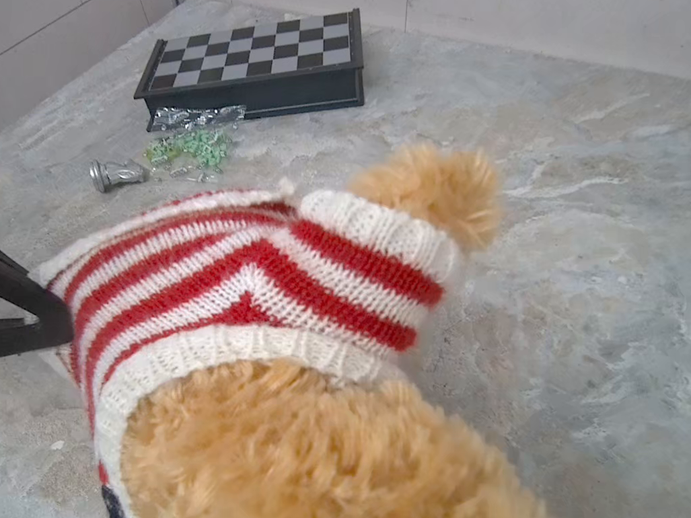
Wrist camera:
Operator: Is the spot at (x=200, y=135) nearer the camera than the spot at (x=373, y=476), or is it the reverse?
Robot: The spot at (x=373, y=476)
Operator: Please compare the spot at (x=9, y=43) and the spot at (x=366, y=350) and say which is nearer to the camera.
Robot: The spot at (x=366, y=350)
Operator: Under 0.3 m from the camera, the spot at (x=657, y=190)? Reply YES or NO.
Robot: NO
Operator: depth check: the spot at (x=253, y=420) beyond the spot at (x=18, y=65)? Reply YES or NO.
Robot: NO
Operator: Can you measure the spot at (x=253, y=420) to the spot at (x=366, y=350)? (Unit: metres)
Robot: 0.040 m
